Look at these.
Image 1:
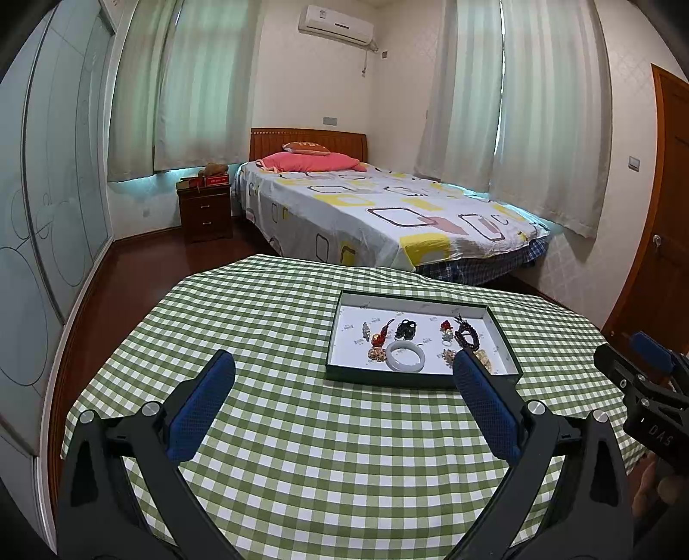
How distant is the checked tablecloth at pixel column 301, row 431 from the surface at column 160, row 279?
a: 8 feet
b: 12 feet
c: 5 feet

c

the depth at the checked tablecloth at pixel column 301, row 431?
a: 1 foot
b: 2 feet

a

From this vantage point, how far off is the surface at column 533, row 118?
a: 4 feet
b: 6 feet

a

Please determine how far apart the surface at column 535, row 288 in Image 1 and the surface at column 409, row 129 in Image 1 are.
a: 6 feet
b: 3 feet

a

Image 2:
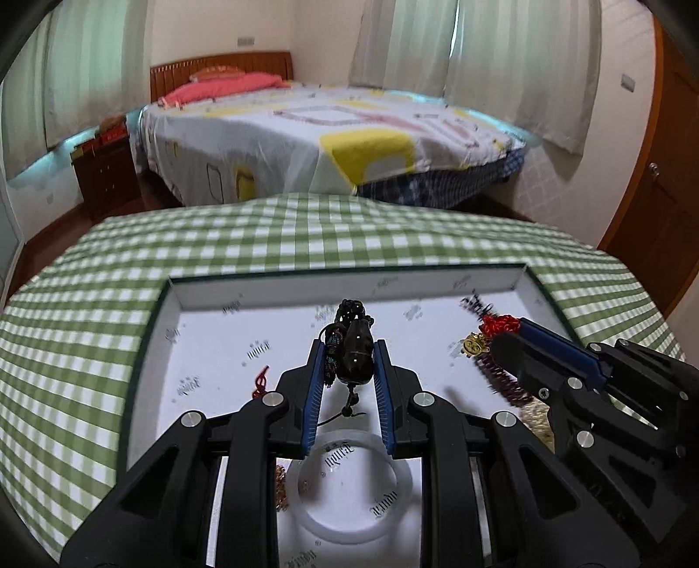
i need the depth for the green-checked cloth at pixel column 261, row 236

1 foot.

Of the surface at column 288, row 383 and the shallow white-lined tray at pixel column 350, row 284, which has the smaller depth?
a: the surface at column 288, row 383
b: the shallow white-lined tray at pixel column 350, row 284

a

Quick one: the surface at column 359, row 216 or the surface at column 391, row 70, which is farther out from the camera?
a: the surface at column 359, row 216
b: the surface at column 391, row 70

b

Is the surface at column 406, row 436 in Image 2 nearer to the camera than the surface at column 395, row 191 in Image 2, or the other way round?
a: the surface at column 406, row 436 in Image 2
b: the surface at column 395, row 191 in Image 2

a

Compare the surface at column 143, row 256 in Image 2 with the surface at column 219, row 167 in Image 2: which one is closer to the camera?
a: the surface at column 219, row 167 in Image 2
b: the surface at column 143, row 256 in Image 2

b

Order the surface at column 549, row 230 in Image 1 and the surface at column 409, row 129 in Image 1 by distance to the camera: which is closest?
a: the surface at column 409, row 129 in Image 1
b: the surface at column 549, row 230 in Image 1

b

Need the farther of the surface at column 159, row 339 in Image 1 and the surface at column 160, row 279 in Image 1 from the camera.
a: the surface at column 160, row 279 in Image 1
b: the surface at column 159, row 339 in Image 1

a

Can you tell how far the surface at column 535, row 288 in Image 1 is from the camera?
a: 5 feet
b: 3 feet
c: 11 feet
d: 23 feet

a

